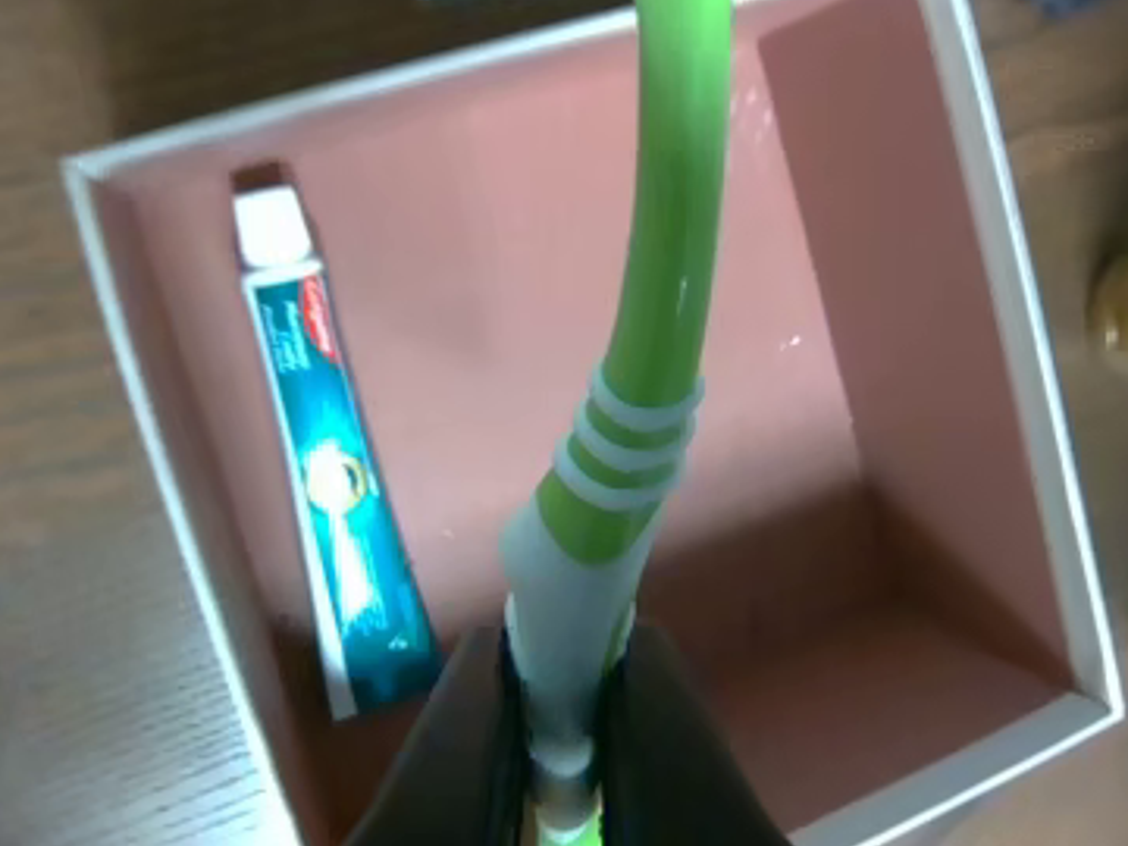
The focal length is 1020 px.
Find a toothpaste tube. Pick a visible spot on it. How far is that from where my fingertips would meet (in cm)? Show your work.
Where the fingertips would meet: at (527, 676), depth ≈ 9.5 cm
Toothpaste tube: at (374, 628), depth ≈ 27.5 cm
Forward = object depth − fingertip depth = 27.5 − 9.5 = 18.0 cm
Right of the fingertips ≈ -4.3 cm
Down from the fingertips ≈ 5.1 cm
Total distance = √(forward² + right² + down²) = √(18.0² + (-4.3)² + 5.1²) = 19.2 cm
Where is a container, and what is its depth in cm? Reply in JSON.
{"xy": [866, 590], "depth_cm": 32.5}
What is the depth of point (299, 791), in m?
0.22
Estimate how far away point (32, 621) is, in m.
0.27
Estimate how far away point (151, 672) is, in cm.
27.4
